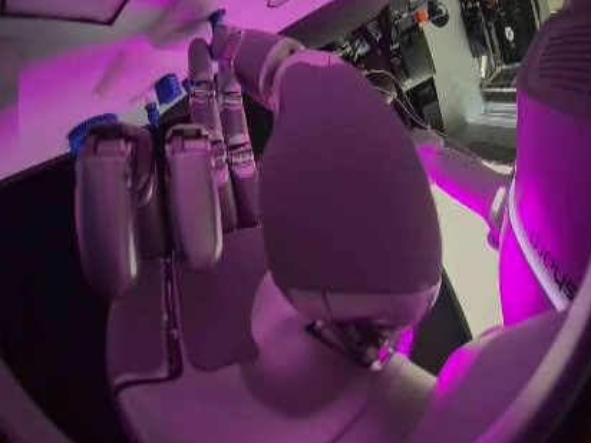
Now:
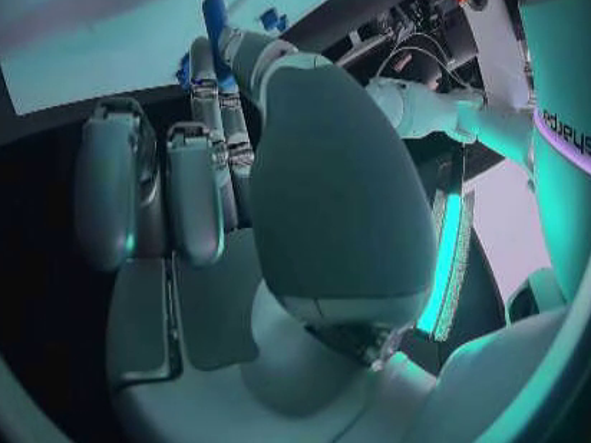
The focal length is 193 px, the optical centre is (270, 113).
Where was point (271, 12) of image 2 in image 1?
[168, 80]
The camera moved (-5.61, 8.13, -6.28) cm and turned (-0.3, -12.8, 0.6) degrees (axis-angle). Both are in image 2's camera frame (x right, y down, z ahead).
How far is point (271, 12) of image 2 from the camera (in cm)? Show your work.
Same point in image 1: (168, 80)
Lens distortion: too large to triangulate
Depth by eye ≈ 23.6 cm
